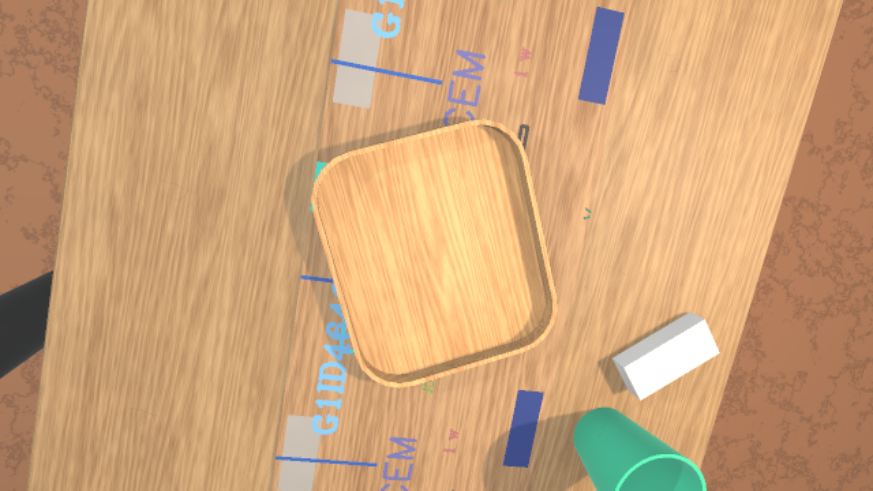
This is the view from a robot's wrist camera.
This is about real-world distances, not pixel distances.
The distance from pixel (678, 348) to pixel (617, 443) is 10.6 centimeters.
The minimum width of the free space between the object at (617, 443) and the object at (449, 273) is 9.4 centimeters.
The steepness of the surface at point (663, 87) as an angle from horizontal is 0 deg.
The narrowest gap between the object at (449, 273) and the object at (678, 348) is 7.9 centimeters.
